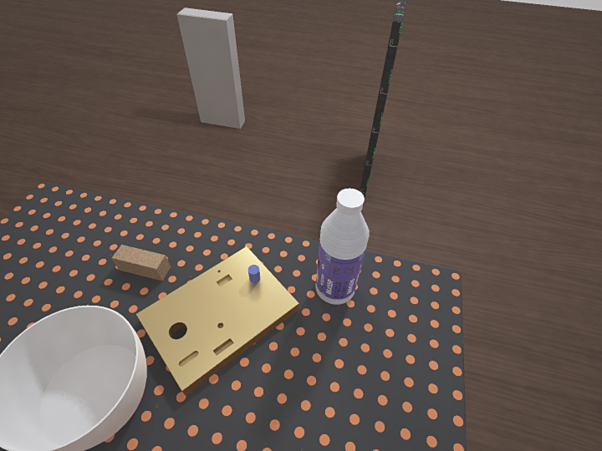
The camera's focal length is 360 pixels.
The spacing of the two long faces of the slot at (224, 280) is 0.4 inches.
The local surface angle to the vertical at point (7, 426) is 9 degrees.
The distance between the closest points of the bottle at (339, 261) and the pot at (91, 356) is 9.4 inches.
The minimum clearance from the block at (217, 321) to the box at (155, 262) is 1.6 inches.
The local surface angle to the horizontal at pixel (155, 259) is 0 degrees.
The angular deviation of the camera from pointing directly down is 40 degrees.
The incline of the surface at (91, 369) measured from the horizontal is 0 degrees.
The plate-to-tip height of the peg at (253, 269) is 1.0 inches.
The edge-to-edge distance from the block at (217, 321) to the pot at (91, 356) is 0.6 inches.
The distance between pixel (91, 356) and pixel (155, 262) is 5.7 inches.
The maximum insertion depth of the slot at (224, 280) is 0.2 inches.
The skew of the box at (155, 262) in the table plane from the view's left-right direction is 15 degrees.
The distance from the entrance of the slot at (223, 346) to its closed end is 0.4 inches.
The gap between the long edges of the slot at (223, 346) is 0.4 inches.
